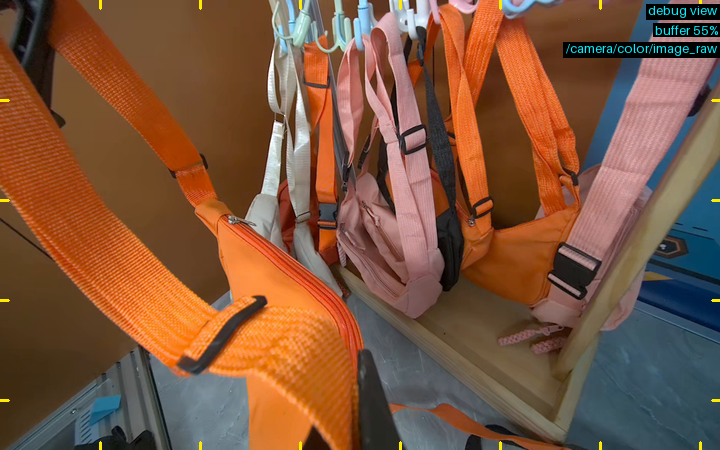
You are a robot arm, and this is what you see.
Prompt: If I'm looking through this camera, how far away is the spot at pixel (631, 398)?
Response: The camera is 38.6 centimeters from the spot at pixel (631, 398).

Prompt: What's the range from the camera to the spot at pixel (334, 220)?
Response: The depth is 51.2 centimeters.

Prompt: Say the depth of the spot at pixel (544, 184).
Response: It's about 32.3 centimeters away.

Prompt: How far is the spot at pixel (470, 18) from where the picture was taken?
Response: I'd estimate 26.6 centimeters.

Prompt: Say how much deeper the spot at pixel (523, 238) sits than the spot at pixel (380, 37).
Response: 4.8 centimeters behind.

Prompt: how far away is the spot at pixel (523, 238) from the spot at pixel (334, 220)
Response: Straight line: 31.7 centimeters.

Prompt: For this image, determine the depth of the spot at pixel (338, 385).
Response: Its depth is about 6.8 centimeters.

